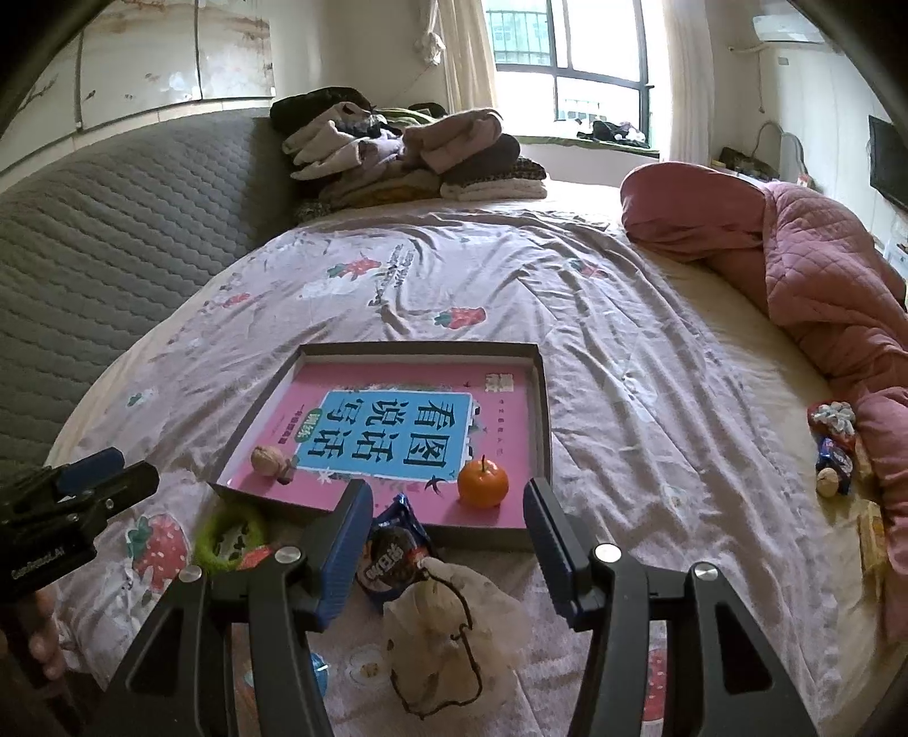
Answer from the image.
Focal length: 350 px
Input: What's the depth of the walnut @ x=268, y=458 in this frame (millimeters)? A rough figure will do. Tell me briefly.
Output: The depth of the walnut @ x=268, y=458 is 286 mm.
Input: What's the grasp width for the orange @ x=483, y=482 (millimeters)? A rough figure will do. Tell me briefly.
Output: The orange @ x=483, y=482 has a width of 39 mm.
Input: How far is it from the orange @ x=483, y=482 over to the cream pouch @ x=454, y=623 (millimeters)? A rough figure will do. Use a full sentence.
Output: In the real scene, the orange @ x=483, y=482 and the cream pouch @ x=454, y=623 are separated by 106 mm, point to point.
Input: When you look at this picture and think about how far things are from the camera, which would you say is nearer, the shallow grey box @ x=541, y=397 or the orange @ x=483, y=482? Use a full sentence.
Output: Of the shallow grey box @ x=541, y=397 and the orange @ x=483, y=482, nearest the camera position is the orange.
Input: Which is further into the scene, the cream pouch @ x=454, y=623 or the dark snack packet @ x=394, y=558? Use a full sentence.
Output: In terms of distance to the camera, between the cream pouch @ x=454, y=623 and the dark snack packet @ x=394, y=558 the larger belongs to the dark snack packet.
